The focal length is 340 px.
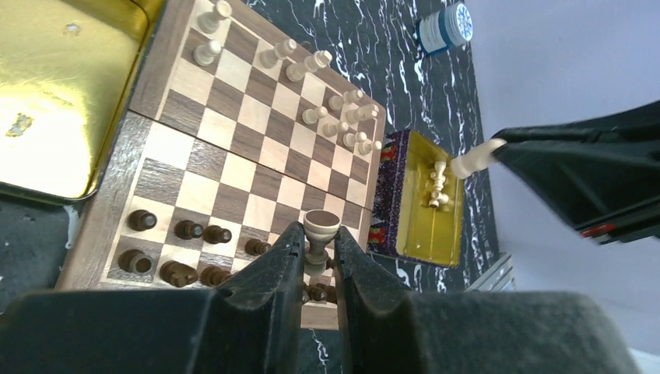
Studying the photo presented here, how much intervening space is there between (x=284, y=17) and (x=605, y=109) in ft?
2.01

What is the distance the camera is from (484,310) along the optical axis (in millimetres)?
32

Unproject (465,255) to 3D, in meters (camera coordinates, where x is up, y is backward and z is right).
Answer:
(-0.126, -0.651, 0.274)

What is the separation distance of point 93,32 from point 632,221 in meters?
0.40

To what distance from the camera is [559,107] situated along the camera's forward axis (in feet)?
2.17

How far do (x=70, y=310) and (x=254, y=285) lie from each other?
0.161ft

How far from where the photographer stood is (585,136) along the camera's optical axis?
210mm

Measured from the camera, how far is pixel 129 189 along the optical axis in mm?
241

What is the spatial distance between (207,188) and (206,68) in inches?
4.03

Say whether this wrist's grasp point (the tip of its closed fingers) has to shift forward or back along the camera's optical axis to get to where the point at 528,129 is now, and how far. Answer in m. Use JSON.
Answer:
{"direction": "forward", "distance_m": 0.069}

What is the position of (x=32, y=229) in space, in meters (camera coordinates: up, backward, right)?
(-0.026, -0.223, -0.195)

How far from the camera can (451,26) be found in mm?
534

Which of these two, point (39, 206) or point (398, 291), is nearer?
point (398, 291)

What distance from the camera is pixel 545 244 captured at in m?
0.73

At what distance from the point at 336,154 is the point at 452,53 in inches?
17.06

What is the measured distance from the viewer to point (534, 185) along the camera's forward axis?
228 millimetres

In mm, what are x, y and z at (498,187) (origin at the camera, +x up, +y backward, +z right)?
(7, -762, 398)

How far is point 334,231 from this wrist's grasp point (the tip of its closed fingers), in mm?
18

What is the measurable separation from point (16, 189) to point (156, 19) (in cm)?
15.8

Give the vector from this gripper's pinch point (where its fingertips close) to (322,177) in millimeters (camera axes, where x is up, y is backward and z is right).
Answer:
(32, -223, 1)

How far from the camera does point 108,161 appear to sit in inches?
8.64

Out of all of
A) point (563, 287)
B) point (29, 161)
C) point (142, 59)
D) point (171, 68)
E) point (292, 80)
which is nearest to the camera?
point (29, 161)

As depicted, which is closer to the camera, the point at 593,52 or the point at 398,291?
the point at 398,291

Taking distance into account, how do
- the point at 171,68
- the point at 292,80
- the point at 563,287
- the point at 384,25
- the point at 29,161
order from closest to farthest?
the point at 29,161 < the point at 171,68 < the point at 292,80 < the point at 384,25 < the point at 563,287

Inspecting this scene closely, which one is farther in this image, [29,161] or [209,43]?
[209,43]

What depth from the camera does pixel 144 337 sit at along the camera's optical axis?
30 mm

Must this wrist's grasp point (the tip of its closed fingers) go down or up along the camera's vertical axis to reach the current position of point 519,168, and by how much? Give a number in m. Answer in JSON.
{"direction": "up", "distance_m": 0.032}
